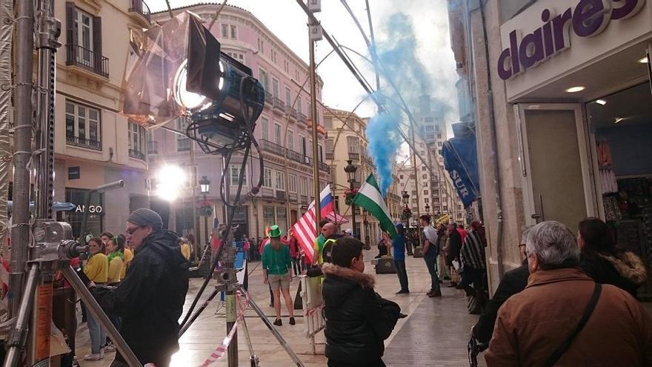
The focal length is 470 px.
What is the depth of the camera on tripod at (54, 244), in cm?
224.6
